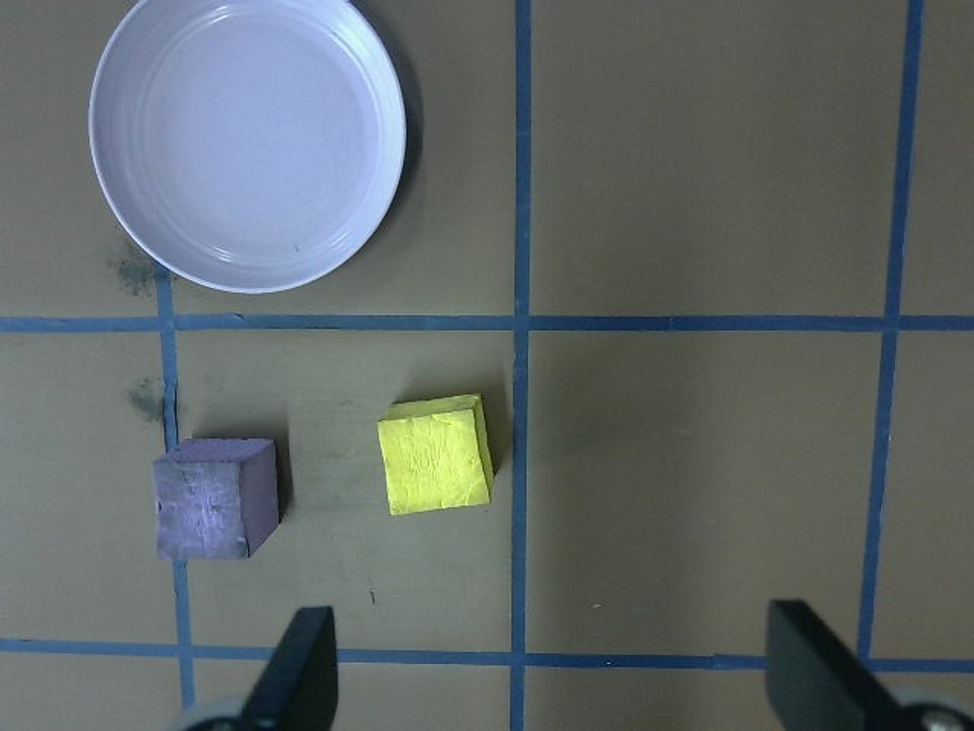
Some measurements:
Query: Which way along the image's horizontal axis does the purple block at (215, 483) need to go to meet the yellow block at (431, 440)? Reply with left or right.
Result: right
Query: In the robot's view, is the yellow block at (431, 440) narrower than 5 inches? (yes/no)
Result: yes
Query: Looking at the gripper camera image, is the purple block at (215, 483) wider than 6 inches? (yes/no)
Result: no
